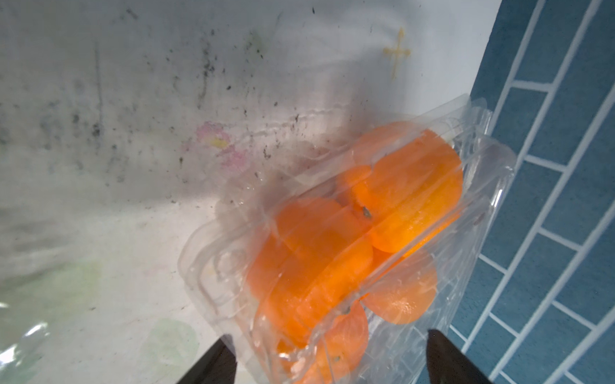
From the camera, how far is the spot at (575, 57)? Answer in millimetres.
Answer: 214 mm.
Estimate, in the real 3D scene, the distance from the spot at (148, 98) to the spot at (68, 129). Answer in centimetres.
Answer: 3 cm.
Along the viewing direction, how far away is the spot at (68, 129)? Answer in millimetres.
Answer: 93 mm.
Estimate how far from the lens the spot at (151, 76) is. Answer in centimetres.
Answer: 10 cm.
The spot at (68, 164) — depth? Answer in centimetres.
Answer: 10 cm.
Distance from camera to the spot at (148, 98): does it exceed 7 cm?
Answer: Yes.
